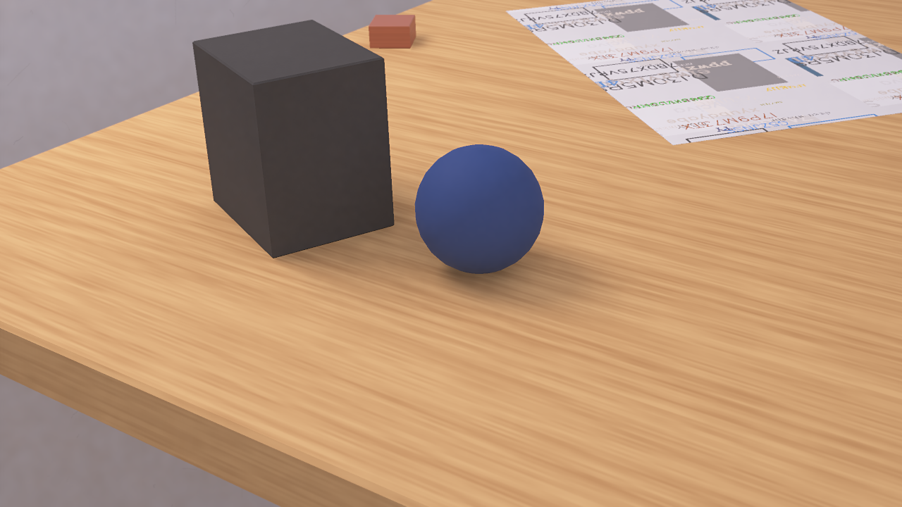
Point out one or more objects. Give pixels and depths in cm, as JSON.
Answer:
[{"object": "box", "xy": [296, 134], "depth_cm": 53.3}]

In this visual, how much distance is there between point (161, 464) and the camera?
1192 mm

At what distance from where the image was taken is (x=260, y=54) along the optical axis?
55.0 cm

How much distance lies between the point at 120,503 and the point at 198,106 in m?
0.555

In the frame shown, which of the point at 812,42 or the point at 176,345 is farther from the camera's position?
the point at 812,42

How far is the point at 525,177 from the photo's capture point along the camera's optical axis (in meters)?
0.508

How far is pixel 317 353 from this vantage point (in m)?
0.475

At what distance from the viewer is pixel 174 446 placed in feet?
1.513

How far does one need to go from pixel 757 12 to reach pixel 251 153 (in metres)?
0.494

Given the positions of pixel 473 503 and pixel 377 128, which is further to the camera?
pixel 377 128

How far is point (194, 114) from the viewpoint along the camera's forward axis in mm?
731

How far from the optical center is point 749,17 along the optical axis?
34.56 inches

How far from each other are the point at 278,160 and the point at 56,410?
0.625 meters

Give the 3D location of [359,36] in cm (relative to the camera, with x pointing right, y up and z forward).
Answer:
(-6.7, 15.8, 86.8)

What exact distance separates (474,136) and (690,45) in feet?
0.724

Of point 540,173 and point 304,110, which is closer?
point 304,110

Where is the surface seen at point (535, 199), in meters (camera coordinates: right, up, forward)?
(0.036, 0.023, 0.509)

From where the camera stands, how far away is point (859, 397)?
435 mm
